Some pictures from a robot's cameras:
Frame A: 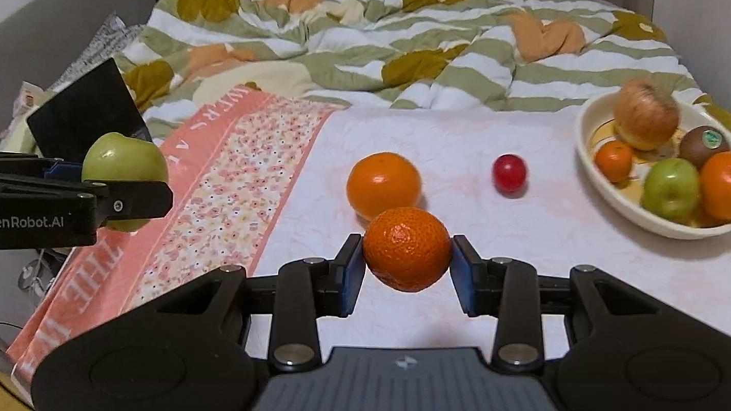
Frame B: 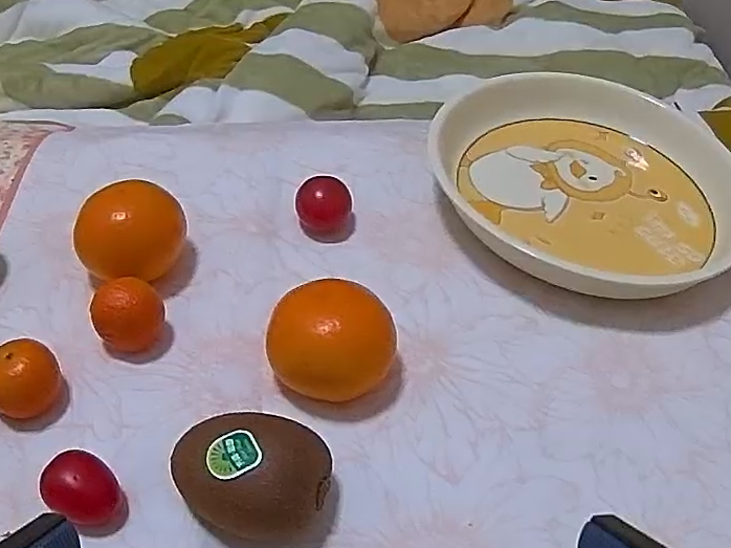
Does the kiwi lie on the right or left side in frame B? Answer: Left.
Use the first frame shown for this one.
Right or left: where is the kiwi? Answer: Right.
